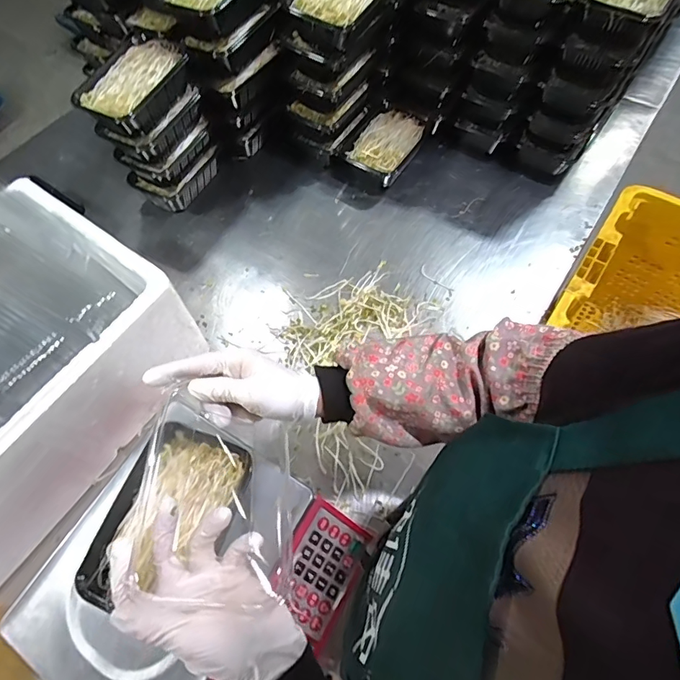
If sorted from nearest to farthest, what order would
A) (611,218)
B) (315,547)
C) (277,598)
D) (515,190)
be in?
(277,598)
(315,547)
(611,218)
(515,190)

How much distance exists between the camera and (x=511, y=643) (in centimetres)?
26.4

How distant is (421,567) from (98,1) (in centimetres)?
97.7

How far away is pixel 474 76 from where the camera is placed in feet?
2.58

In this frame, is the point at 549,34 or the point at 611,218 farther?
the point at 611,218

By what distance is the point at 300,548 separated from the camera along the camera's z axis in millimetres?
548

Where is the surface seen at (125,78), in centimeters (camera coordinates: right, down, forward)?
(-33.5, -40.8, 65.3)

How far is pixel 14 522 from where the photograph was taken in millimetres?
538

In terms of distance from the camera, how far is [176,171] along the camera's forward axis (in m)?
0.79

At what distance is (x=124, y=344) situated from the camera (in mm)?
538

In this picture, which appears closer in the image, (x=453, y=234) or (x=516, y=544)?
(x=516, y=544)

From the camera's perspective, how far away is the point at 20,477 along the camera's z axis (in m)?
0.50

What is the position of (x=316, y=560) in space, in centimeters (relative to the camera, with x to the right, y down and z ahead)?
(-3.0, 25.4, 55.4)

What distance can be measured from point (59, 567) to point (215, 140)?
0.73 metres

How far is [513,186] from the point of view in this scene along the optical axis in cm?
89.3

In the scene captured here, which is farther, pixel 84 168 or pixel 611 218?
pixel 84 168

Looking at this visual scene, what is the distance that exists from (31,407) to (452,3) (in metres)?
0.85

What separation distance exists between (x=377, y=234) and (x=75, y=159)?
68.7 centimetres

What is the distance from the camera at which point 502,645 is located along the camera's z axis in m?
0.27

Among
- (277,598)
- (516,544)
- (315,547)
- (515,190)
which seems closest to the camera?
(516,544)

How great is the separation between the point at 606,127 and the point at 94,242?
1031 mm

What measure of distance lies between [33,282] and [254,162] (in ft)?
1.84

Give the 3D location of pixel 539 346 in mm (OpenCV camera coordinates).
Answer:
(170, 3, 405)
